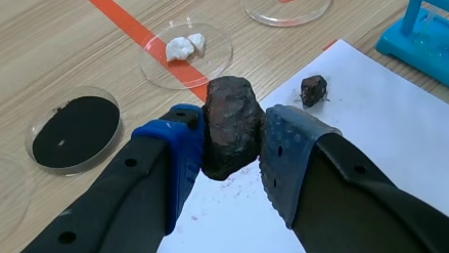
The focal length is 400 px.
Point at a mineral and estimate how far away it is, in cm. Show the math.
Location: (230, 123)
Edges: (232, 173), (233, 76)
Apparent size = sqrt((233 - 232)**2 + (173 - 76)**2) = 97 px
True size ~ 3.4 cm
Depth = focal length * true size / apparent size = 400 * 3.4 / 97 = 14.0 cm
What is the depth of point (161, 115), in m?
0.342
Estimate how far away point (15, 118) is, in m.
0.369
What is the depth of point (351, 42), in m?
0.353
